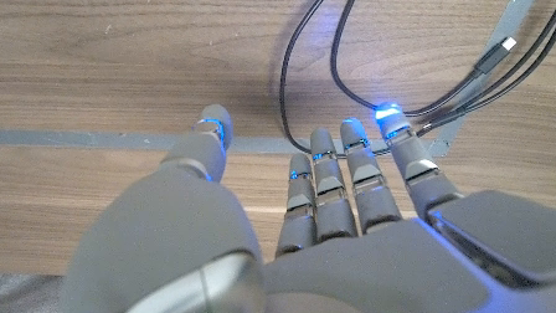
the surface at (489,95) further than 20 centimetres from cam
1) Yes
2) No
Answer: 1) Yes
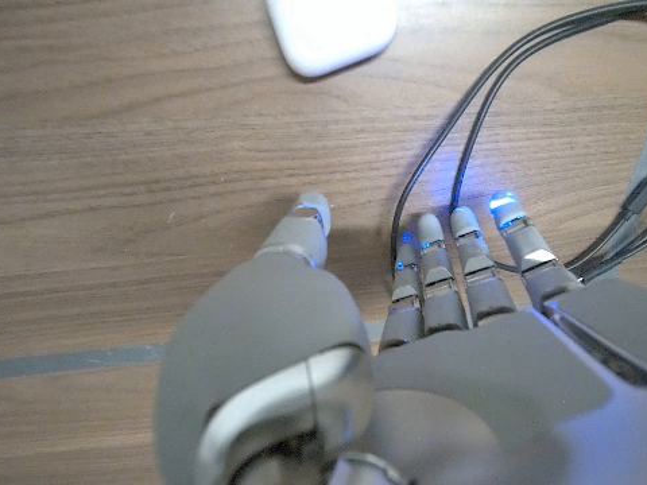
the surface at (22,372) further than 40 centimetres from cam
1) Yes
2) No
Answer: 2) No
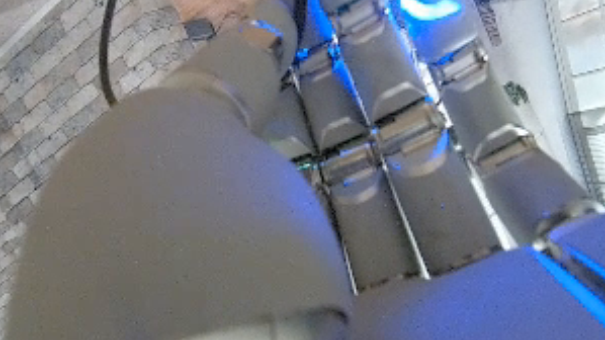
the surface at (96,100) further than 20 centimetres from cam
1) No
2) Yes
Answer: 2) Yes
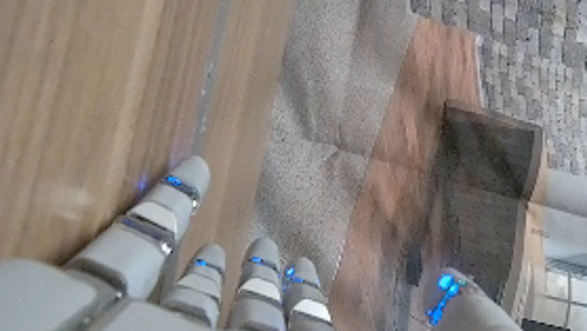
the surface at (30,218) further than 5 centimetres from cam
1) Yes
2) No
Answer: 1) Yes
